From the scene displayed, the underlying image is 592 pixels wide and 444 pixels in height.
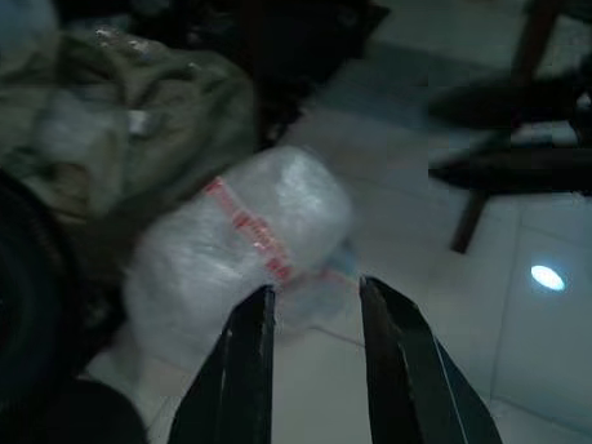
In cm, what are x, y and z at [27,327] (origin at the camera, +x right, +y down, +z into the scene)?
(-32.7, 12.8, 61.6)

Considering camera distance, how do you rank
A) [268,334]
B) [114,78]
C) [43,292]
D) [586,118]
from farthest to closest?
1. [114,78]
2. [43,292]
3. [586,118]
4. [268,334]

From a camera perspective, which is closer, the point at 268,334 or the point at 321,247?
the point at 268,334

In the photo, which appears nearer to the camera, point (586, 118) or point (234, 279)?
point (586, 118)

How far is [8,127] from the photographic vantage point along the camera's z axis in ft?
2.72

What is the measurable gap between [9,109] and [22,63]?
9.4 cm

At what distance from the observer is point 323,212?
0.99 meters

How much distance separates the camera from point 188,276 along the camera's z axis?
2.837 feet

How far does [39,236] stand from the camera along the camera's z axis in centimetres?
61.1

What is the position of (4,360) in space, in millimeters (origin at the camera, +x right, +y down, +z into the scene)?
(-340, 162, 587)

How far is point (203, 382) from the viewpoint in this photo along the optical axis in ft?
0.26

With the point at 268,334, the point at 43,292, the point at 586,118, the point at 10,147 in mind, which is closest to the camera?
the point at 268,334

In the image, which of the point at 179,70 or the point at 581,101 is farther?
the point at 179,70

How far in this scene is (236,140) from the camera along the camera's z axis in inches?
41.84

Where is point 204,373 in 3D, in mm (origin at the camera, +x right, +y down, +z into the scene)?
(-15, 25, 84)

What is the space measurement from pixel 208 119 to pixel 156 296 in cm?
33.3

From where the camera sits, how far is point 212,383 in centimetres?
7.7

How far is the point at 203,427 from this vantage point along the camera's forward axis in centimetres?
7.0

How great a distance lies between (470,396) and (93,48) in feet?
3.47

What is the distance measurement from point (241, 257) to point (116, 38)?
0.57m

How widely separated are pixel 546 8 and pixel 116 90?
2.557 feet

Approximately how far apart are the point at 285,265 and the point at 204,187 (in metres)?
0.22

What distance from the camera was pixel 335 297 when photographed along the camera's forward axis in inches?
44.09
